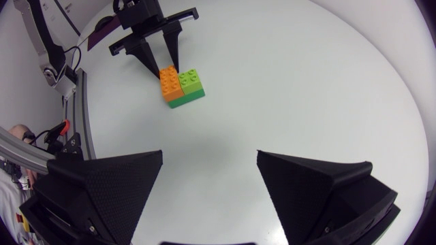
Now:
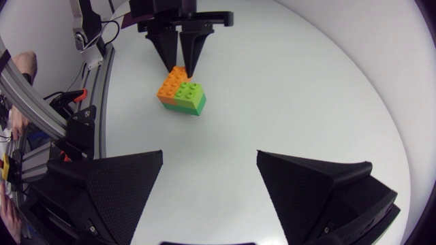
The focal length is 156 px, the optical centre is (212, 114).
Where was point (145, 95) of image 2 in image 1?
[120, 106]
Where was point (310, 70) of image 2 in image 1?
[282, 27]
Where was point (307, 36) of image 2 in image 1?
out of view
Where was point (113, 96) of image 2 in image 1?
[93, 117]
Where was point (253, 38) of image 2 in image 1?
[214, 14]
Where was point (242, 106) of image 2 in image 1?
[216, 85]
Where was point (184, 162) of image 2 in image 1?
[172, 160]
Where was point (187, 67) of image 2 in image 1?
moved
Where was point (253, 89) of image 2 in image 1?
[223, 64]
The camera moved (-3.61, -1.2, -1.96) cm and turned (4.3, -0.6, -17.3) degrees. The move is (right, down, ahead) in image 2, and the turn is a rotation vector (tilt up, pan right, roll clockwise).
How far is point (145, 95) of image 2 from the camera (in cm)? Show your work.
Match in image 1: (120, 106)
Lens distortion: too large to triangulate
Estimated depth ≈ 31.7 cm
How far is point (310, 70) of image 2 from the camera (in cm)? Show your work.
Match in image 1: (282, 27)
Lens distortion: too large to triangulate
Estimated depth ≈ 36.1 cm
